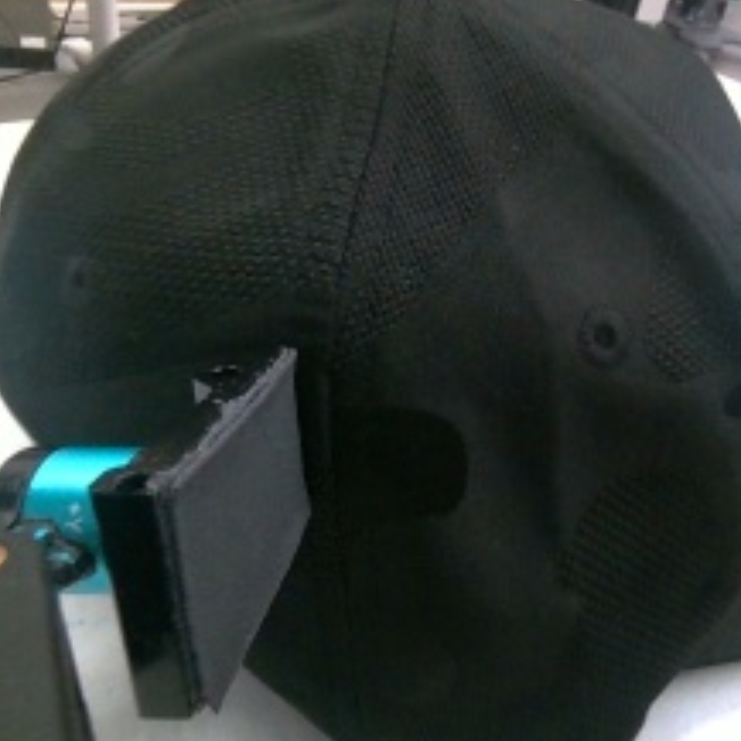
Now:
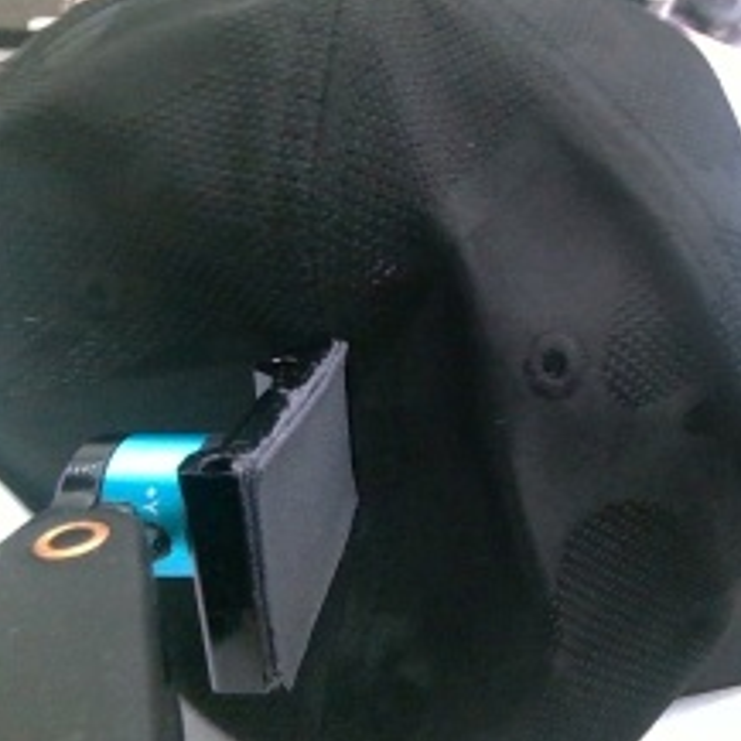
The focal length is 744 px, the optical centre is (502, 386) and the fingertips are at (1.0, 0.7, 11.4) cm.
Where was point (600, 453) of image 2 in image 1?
[641, 423]
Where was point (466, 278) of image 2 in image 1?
[517, 260]
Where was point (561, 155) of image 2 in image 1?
[596, 157]
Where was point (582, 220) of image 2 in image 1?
[617, 213]
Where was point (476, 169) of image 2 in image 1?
[520, 169]
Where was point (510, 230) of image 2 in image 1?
[553, 221]
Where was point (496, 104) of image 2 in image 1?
[536, 113]
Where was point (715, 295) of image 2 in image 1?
[739, 280]
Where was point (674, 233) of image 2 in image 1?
[700, 225]
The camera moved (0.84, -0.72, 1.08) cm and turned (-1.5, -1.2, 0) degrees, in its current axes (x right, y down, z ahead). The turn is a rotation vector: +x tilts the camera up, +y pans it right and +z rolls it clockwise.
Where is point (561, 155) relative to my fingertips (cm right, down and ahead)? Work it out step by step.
Same point in image 1: (596, 157)
Lens distortion: small
With the camera's turn undone = (596, 157) rotated by (1.5, 1.2, 0) degrees = (613, 135)
Disparity in x = 613 - 561 = 52 px
Pixels from centre = 613 - 502 = 111 px
Depth = (focal length · move right - pixels from centre · move ahead) / disparity = (744 · 0.84 - 111 · 1.08) / 52 = (624.96 - 119.88) / 52 = 505.08 / 52 = 9.7 cm
Right of the camera = (x - centre x) · depth / focal length = (561 - 502) · 9.7 / 744 = 0.8 cm
Down from the camera = (y - centre y) · depth / focal length = (155 - 386) · 9.7 / 744 = -3.0 cm
Offset = (right, down, depth) - fingertips = (0.8, -3.0, 9.7) - (1.0, 0.7, 11.4) = (-0.2, -3.7, -1.7) cm
Between the fingers? no
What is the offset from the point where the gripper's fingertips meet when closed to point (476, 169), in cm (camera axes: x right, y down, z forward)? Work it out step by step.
Same point in image 1: (520, 169)
Lens distortion: small
With the camera's turn undone = (520, 169) rotated by (1.5, 1.2, 0) degrees = (536, 148)
Disparity in x = 536 - 476 = 60 px
Pixels from centre = 536 - 502 = 34 px
Depth = (focal length · move right - pixels from centre · move ahead) / disparity = (744 · 0.84 - 34 · 1.08) / 60 = (624.96 - 36.72) / 60 = 588.24 / 60 = 9.8 cm
Right of the camera = (x - centre x) · depth / focal length = (476 - 502) · 9.8 / 744 = -0.3 cm
Down from the camera = (y - centre y) · depth / focal length = (169 - 386) · 9.8 / 744 = -2.9 cm
Offset = (right, down, depth) - fingertips = (-0.3, -2.9, 9.8) - (1.0, 0.7, 11.4) = (-1.3, -3.6, -1.6) cm
Between the fingers? no
